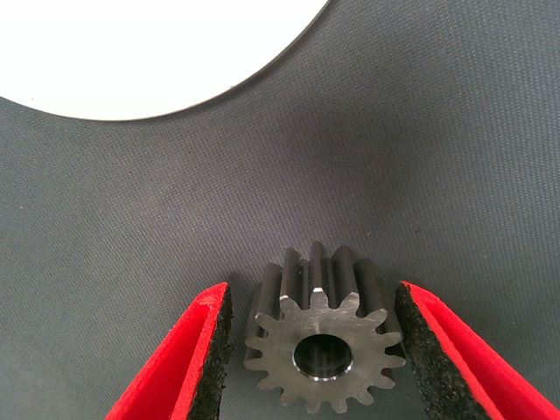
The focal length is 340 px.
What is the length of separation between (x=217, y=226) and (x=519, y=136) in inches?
3.28

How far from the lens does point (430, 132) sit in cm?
8.5

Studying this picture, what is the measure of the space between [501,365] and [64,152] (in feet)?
0.384

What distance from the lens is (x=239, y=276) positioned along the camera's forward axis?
0.104 metres

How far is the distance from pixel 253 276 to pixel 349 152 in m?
0.047

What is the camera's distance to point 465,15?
76mm

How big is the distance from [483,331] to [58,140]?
0.455 ft

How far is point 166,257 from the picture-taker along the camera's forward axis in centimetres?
10.4

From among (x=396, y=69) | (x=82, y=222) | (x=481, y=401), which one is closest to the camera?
(x=481, y=401)

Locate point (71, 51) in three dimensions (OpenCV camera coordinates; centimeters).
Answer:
(-5.1, -4.0, 8.1)

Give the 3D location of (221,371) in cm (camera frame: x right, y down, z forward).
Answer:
(-1.5, 3.8, 8.2)

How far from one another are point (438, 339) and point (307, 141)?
2.17 inches

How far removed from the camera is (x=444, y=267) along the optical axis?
9.8 centimetres

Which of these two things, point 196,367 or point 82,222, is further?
point 82,222

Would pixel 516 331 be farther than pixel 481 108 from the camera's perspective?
Yes

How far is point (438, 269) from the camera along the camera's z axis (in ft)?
0.324

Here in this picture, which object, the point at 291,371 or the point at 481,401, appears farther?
the point at 291,371

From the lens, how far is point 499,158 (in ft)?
0.283

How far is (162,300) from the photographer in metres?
0.110

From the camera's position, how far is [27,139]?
0.093 m

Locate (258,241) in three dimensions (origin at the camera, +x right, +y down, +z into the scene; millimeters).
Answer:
(-7, 8, 100)

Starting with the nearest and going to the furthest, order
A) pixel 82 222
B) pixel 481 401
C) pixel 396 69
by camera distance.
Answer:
1. pixel 481 401
2. pixel 396 69
3. pixel 82 222

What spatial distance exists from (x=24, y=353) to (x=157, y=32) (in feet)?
0.403
